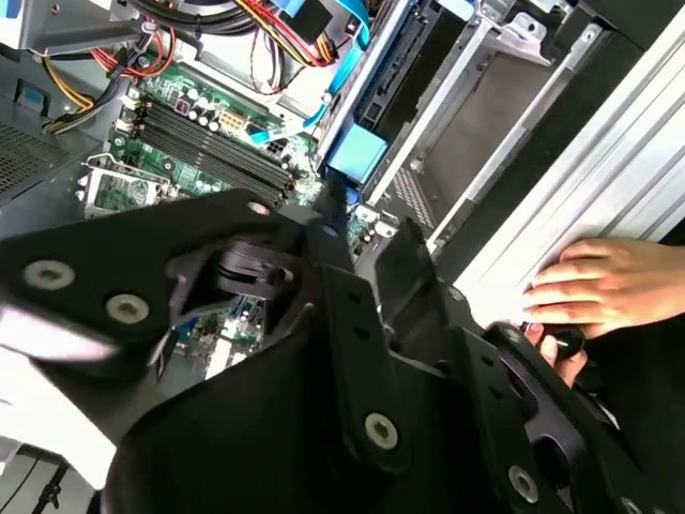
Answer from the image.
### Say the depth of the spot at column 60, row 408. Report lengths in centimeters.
6.3

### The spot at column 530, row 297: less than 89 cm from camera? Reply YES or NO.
YES

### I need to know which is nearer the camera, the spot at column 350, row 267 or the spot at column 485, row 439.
spot at column 485, row 439

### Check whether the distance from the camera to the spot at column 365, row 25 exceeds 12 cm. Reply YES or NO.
YES

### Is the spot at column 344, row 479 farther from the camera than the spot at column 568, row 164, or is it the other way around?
spot at column 568, row 164

